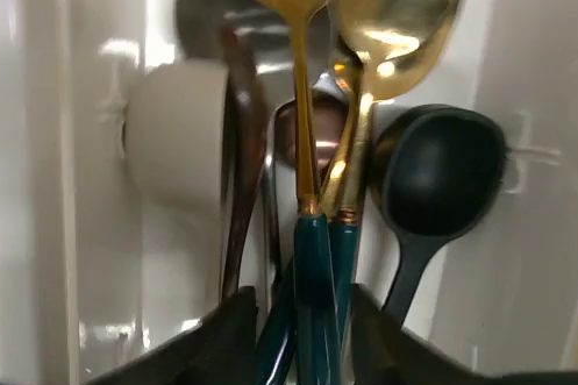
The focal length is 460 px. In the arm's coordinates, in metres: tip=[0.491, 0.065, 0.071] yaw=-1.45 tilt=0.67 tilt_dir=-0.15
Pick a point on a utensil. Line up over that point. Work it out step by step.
Utensil: pixel (439, 159)
Spot straight below the gripper: (302, 295)
Error right in the picture: about 0.048 m
Error up in the picture: about 0.042 m
Picture right, in the arm's axes = (cos(yaw), sin(yaw)) = (cos(-1.45), sin(-1.45)) = (0.121, -0.993)
Picture up, in the arm's axes = (-sin(yaw), cos(yaw)) = (0.993, 0.121)
Move = error right * picture right + error up * picture up = 0.048 * (0.121, -0.993) + 0.042 * (0.993, 0.121) = (0.048, -0.043) m
Target = tip + move = (0.491, 0.065) + (0.048, -0.043) = (0.539, 0.022) m
Distance to move = sqrt(0.048^2 + (-0.043)^2) = 0.064 m
Already lined up (within 0.02 m)? 0.064 >= 0.02, so no
